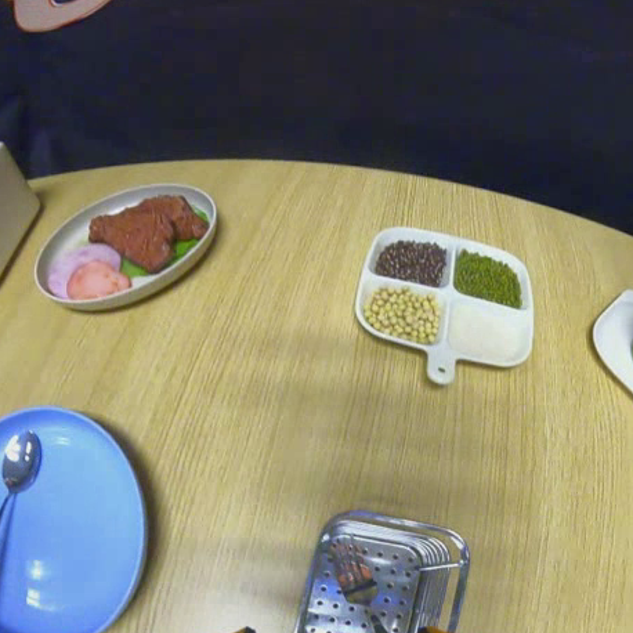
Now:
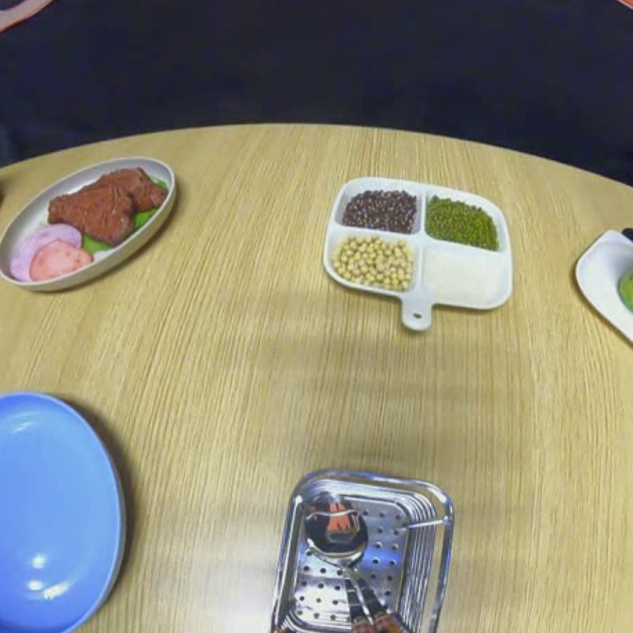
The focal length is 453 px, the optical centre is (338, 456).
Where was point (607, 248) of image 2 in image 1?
[624, 308]
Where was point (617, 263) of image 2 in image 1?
[632, 324]
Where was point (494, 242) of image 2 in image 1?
[517, 300]
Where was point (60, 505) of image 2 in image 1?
[80, 523]
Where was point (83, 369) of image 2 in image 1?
[114, 392]
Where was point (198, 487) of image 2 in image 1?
[220, 518]
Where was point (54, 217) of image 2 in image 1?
[95, 236]
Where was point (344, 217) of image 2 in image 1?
[377, 266]
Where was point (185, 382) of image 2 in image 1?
[215, 415]
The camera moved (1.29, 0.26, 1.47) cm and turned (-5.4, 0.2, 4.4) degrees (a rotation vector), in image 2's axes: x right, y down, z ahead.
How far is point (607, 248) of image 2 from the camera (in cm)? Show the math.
Match in image 1: (624, 308)
Lens distortion: too large to triangulate
Depth ≈ 32.5 cm
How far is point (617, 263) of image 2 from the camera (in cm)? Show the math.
Match in image 1: (632, 324)
Lens distortion: too large to triangulate
Depth ≈ 32.2 cm
